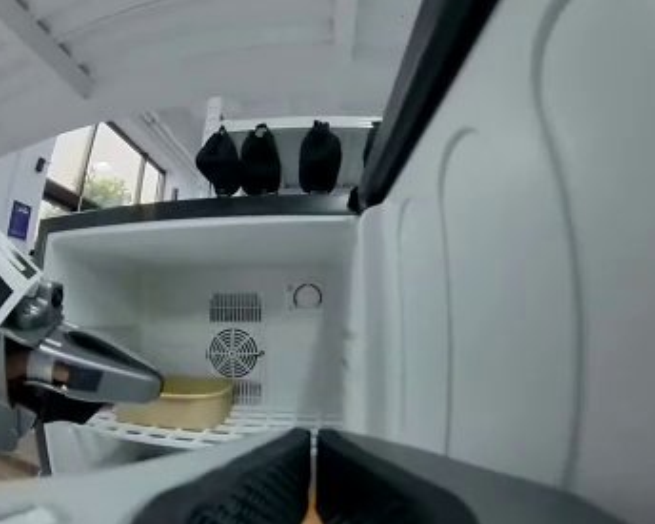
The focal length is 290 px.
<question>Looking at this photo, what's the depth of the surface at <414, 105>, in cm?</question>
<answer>Its depth is about 12 cm.</answer>
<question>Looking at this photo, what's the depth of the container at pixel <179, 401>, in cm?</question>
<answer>Its depth is about 31 cm.</answer>
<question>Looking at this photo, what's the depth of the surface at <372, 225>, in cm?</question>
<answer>Its depth is about 19 cm.</answer>
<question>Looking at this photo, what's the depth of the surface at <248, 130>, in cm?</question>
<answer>Its depth is about 105 cm.</answer>
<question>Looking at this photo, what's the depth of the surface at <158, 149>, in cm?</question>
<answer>Its depth is about 428 cm.</answer>
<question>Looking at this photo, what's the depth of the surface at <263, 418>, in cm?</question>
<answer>Its depth is about 38 cm.</answer>
